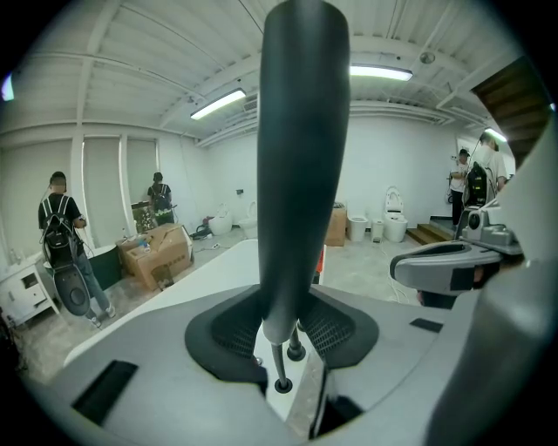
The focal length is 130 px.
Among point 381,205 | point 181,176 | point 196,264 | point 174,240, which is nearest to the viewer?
point 174,240

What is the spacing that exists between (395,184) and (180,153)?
6562 millimetres

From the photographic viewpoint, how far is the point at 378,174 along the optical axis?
2.849m

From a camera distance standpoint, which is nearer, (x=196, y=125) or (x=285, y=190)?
(x=285, y=190)

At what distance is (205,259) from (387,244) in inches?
156.32

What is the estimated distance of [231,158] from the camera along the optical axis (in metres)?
4.270

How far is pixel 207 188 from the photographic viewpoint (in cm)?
468.2

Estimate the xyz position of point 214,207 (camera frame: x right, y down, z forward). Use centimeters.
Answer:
(-274.5, -48.0, 501.4)

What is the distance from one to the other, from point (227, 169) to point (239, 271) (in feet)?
14.055

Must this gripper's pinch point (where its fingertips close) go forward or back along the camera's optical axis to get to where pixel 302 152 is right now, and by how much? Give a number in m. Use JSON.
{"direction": "back", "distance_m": 0.040}

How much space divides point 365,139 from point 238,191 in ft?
13.628

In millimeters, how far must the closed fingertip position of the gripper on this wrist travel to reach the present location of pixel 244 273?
1297

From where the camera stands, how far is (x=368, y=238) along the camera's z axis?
279.5cm

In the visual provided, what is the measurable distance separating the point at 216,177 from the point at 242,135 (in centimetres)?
186.7

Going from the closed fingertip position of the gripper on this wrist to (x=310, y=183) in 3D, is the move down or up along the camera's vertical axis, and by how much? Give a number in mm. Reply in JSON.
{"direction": "up", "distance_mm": 75}

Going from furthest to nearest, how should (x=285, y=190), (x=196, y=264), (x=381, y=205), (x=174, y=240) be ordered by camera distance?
1. (x=381, y=205)
2. (x=196, y=264)
3. (x=174, y=240)
4. (x=285, y=190)

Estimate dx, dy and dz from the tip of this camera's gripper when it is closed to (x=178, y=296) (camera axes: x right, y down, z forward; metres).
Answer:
(-0.669, 0.442, 0.537)

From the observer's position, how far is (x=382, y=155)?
2705 millimetres

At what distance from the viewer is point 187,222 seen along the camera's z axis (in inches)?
155.41

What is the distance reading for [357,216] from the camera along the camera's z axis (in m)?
2.990

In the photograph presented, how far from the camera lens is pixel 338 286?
1.524 meters

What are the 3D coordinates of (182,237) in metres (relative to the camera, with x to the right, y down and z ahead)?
(-1.709, 0.310, 1.962)

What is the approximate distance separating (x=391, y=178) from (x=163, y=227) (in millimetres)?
5195

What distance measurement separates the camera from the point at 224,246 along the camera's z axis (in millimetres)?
3214

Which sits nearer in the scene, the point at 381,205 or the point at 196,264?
the point at 196,264

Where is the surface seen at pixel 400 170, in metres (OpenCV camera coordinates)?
(3.076, -1.276, 2.607)

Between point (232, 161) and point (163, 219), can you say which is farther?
point (232, 161)
